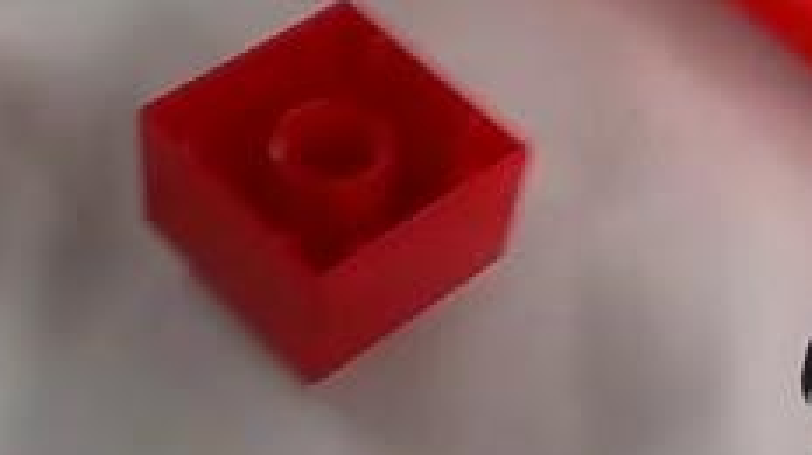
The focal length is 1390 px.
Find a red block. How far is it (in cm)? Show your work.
Position in the image: (327, 187)
Edges: (221, 68), (443, 291)
Span in the image = √((443 - 221)² + (291 - 68)²) = 315 px
Actual span ≈ 3.7 cm
Distance = focal length × actual span / span in the image = 1390 × 3.7 / 315 = 16.3 cm
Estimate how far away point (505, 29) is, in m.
0.203
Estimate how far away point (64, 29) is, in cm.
20.2
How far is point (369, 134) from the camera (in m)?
0.160
